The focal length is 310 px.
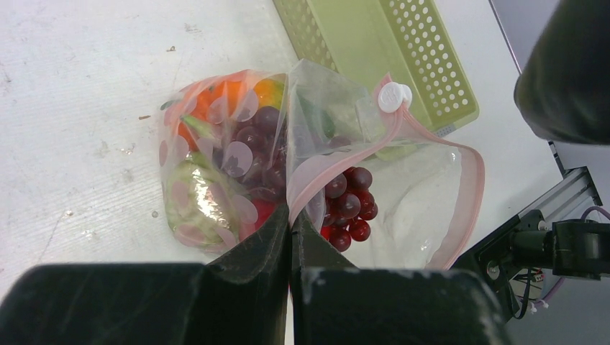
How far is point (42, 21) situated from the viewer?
32.3cm

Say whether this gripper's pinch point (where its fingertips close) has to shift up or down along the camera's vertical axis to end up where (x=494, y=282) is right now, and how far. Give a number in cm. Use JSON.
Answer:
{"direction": "down", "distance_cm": 15.8}

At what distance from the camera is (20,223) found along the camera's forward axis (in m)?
0.29

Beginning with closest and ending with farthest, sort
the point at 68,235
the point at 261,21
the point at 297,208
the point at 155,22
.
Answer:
the point at 297,208, the point at 68,235, the point at 155,22, the point at 261,21

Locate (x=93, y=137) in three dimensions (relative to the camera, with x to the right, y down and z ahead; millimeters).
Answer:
(-222, -41, 325)

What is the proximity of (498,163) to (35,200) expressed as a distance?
0.69m

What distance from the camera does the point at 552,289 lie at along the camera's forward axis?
1.870ft

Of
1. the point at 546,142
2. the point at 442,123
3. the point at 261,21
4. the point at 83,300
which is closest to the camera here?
the point at 83,300

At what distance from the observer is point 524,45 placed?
0.68 m

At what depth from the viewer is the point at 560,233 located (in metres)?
0.46

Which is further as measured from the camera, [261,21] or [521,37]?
[521,37]

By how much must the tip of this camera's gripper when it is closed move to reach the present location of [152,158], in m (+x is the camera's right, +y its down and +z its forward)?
(-0.162, -0.037, 0.195)

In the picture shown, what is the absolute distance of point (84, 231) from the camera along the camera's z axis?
30.9 centimetres

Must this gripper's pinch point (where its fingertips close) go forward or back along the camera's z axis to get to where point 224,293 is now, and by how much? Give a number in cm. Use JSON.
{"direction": "back", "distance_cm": 10.7}

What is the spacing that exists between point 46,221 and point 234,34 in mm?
300

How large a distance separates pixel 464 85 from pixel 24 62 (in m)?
0.54

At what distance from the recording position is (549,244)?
0.48 meters

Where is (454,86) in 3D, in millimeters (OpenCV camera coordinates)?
(227, -135, 465)

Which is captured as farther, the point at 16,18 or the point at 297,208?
the point at 16,18

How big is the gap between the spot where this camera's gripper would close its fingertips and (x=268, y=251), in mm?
61

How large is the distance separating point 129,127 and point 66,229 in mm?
120

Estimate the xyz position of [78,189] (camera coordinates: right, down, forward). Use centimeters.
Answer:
(-22.9, 1.3, 31.2)

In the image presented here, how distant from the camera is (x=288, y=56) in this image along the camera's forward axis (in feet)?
1.42

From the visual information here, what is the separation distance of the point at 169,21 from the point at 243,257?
1.280 ft

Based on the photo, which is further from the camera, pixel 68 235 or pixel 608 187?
pixel 608 187

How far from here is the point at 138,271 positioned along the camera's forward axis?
0.107 feet

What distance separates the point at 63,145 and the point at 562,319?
82.9cm
